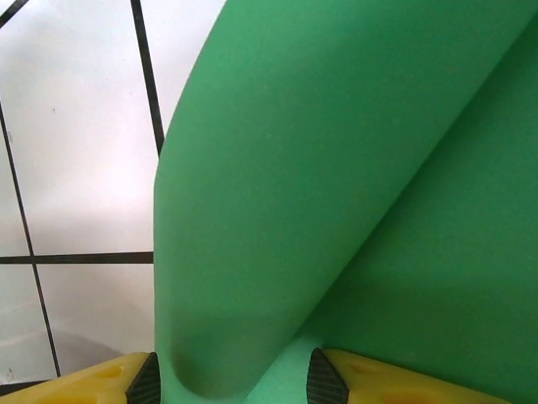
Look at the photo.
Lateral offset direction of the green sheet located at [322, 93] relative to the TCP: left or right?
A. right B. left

A. right

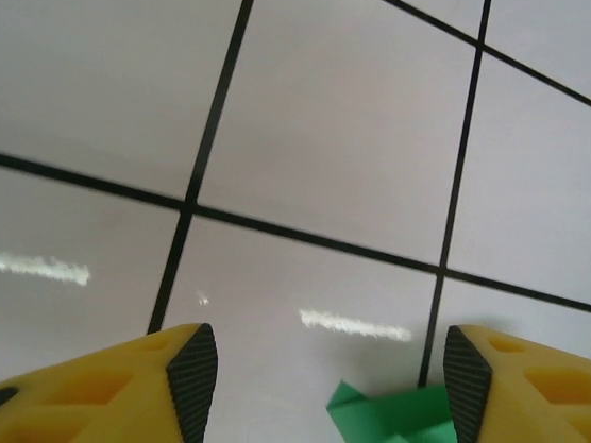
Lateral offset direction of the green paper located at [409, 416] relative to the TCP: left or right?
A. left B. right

B. right

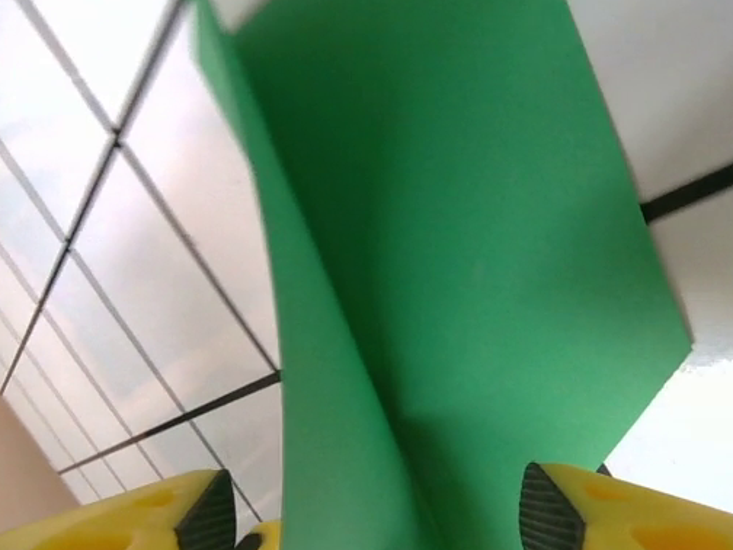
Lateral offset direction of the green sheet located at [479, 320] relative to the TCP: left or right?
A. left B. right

B. right

